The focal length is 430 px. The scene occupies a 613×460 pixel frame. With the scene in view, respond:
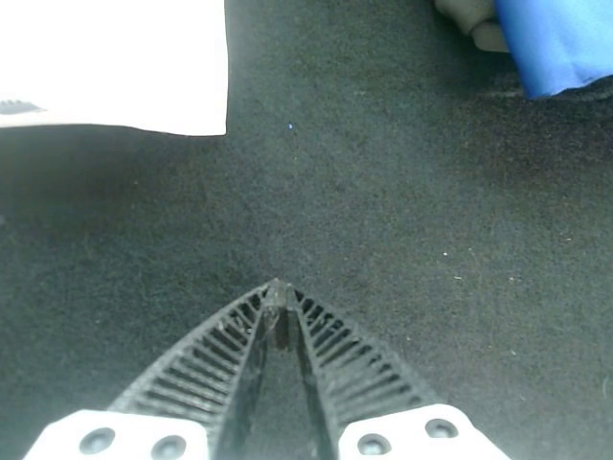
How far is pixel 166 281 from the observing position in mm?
155

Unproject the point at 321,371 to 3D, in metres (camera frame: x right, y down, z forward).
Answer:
(0.000, 0.031, 0.096)

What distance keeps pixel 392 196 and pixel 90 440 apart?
12.8 cm

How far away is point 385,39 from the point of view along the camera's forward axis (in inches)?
7.23

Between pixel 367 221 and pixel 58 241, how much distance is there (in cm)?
11.2

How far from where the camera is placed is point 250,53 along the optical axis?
17.8 cm

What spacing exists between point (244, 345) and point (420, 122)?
119 mm

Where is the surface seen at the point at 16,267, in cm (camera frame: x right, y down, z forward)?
(-10.7, 1.3, 15.1)

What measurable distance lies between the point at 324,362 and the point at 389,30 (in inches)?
5.77

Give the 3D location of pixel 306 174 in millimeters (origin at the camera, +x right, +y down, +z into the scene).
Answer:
(-6, -22, 169)

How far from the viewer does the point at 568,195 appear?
178mm

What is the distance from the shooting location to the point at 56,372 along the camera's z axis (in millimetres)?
145

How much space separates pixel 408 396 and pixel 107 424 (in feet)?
0.19

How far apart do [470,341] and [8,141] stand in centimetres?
18.7

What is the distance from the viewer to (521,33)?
0.481 feet

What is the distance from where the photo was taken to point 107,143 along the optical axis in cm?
16.5

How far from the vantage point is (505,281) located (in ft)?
0.54

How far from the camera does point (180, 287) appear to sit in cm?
15.5
